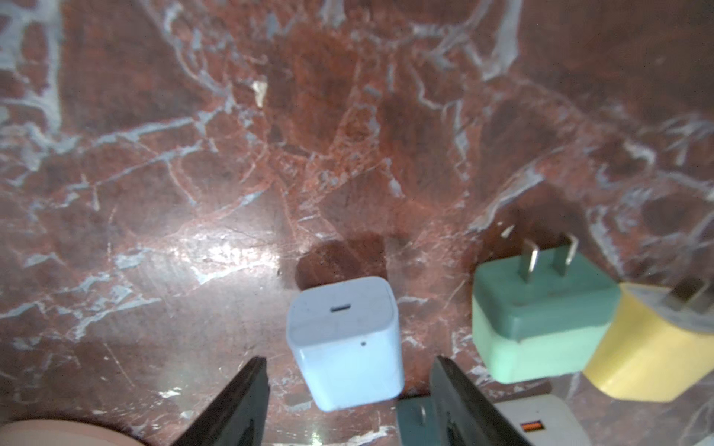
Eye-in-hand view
Question: Which sits in front relative to the camera, point (x=507, y=204) or point (x=273, y=405)?
Answer: point (x=507, y=204)

Question: distance camera point (x=307, y=113)
(in meters) Digits only.
Answer: 0.079

Question: How far does point (x=55, y=180) lie from the point of view of this shot, in meters? Digits only.
Answer: 0.085

Question: Give me the depth of point (x=401, y=86). (in meters) Digits only.
Answer: 0.076

Question: Does point (x=320, y=393) lie beyond 0.2 meters of the camera? Return a boolean.
Answer: false

Question: Along the viewing direction, how far away is point (x=404, y=297), in meters? Digits only.
Answer: 0.117

